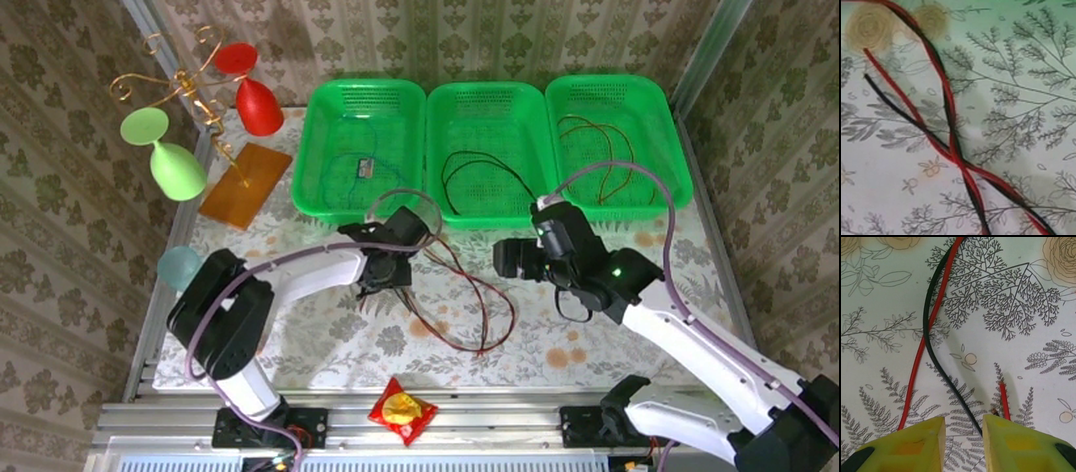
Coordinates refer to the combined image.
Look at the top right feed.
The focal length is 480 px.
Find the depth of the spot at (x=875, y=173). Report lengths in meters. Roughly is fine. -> It's 0.31 m away.
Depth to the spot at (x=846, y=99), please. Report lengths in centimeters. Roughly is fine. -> Close to 33 cm.
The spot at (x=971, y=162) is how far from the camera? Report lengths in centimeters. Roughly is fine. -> 29 cm or so.
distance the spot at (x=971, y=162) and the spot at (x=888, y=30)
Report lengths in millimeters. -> Best guess: 111 mm.
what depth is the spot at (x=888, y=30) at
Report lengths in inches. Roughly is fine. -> 13 in.
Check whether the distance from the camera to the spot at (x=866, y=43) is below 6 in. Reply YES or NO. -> NO
